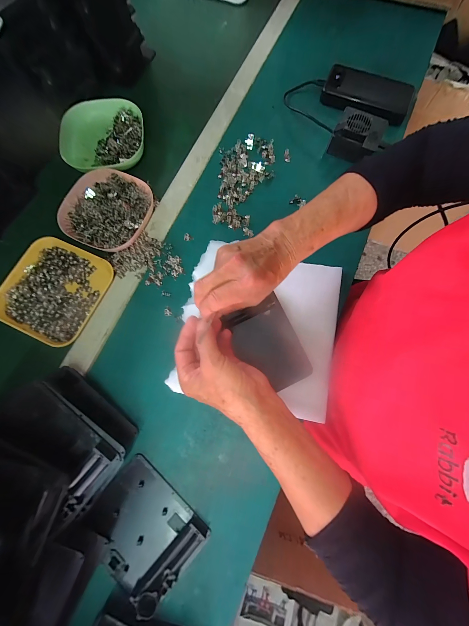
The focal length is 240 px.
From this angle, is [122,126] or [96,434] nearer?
[96,434]

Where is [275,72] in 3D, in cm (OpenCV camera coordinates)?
(8.0, -47.1, 47.4)

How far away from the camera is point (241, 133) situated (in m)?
0.431

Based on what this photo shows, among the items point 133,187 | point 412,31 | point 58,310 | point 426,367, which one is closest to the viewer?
point 426,367

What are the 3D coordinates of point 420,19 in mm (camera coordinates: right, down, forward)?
(392, -618, 509)

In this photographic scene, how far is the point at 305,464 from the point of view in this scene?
0.226m

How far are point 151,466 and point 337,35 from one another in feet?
2.851

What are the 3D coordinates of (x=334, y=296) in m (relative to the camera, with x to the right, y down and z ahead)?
(0.151, -0.026, 0.366)

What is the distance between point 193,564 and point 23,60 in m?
0.726

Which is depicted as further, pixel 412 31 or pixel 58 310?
pixel 412 31

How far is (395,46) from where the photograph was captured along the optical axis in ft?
1.671

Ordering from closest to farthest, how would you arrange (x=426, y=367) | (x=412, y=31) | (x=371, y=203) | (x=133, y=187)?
(x=426, y=367) < (x=371, y=203) < (x=133, y=187) < (x=412, y=31)

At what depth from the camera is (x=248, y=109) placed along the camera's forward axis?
45.2cm

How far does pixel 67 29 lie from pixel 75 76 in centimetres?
5.5

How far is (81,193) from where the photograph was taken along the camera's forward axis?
0.406m

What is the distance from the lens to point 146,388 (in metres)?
0.345

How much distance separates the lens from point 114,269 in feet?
1.241

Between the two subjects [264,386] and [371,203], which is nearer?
[264,386]

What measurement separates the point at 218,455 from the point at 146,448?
95 millimetres

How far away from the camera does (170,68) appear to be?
54.6 cm

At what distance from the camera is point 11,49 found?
340 mm

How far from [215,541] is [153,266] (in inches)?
14.71

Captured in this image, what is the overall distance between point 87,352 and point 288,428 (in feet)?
0.958
